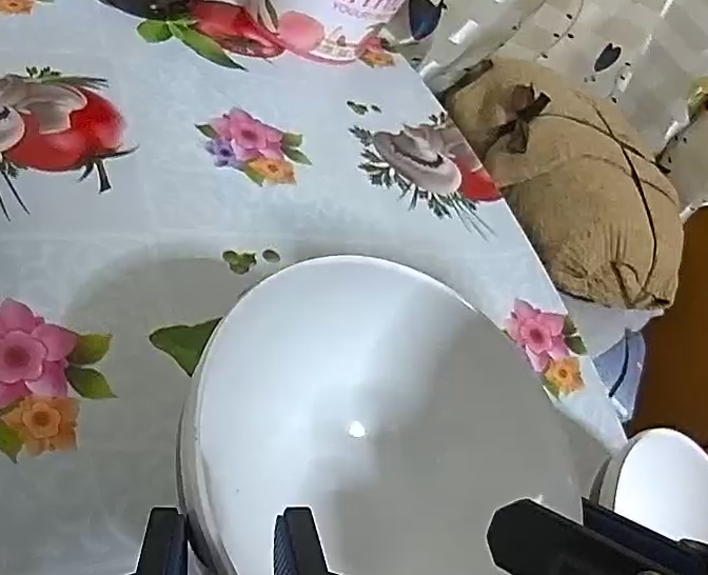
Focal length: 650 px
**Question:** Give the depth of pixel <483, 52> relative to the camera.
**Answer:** Close to 627mm.

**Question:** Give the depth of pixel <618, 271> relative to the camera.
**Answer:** Close to 578mm.

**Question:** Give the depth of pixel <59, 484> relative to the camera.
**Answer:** Close to 168mm.

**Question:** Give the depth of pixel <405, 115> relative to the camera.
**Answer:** Close to 404mm.

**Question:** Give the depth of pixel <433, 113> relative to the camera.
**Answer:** Close to 415mm.

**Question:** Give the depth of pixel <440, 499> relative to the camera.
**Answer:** Close to 176mm.

